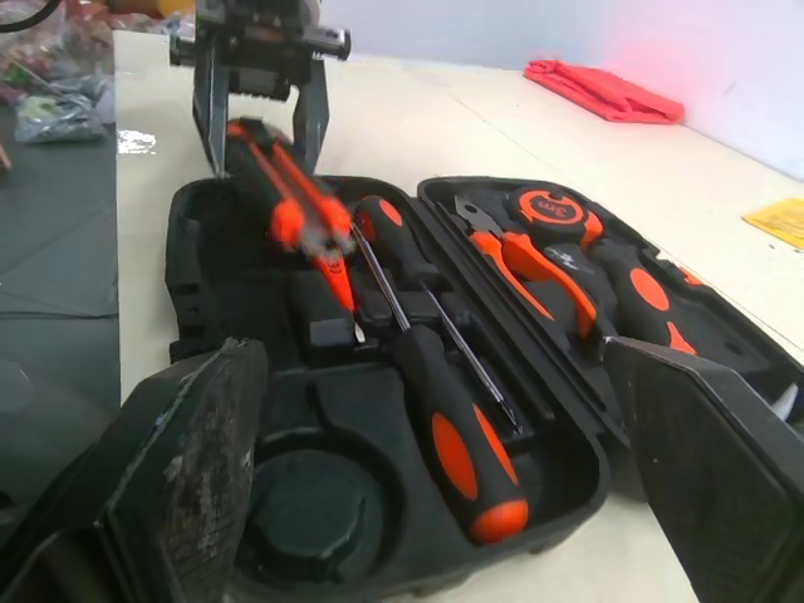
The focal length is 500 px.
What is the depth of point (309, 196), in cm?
20.0
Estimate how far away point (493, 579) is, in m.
0.17
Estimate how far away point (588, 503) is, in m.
0.16
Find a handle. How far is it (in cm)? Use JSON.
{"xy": [475, 474], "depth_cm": 16.9}
